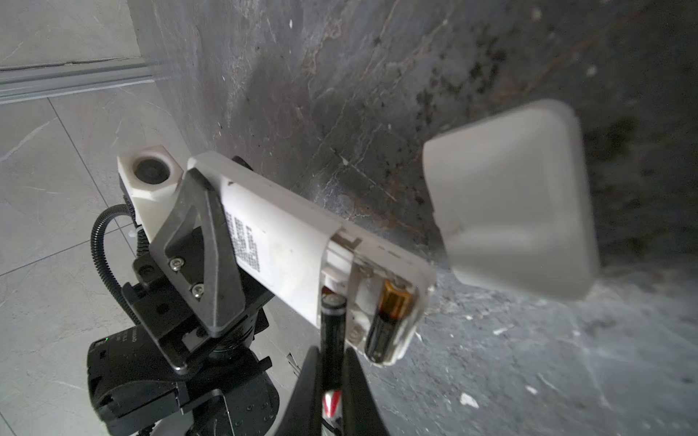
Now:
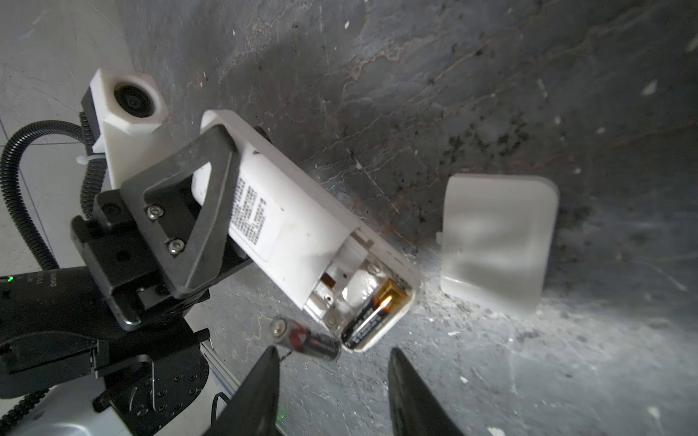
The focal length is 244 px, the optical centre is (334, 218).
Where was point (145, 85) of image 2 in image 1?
[157, 155]
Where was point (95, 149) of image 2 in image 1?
[137, 222]
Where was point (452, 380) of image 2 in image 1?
[517, 390]
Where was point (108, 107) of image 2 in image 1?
[131, 184]
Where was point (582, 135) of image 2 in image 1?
[581, 15]
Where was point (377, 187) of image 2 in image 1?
[368, 179]
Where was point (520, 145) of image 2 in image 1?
[498, 69]
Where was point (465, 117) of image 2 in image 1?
[424, 64]
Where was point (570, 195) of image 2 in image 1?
[594, 110]
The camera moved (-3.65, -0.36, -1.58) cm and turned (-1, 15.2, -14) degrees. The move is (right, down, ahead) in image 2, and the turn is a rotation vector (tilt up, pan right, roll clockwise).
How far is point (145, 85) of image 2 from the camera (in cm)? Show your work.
Same point in image 1: (157, 155)
Lens distortion: small, but non-square pixels can throw off triangulation
Estimated depth ≈ 16.1 cm
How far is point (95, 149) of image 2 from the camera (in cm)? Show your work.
Same point in image 1: (137, 222)
Lens distortion: small
Corrected for the turn = (137, 222) rotated by (1, -15.2, 14) degrees = (5, 145)
Shift in x = 5 − 95 = -90 px
Pixels from centre = 5 − 334 = -329 px
Depth = (focal length × move right − pixels from centre × move ahead) ÷ shift = (244 × (-3.65) − (-329) × (-1.58)) ÷ (-90) = (-890.6 − 519.82) ÷ (-90) = -1410.42 ÷ (-90) = 15.7 cm
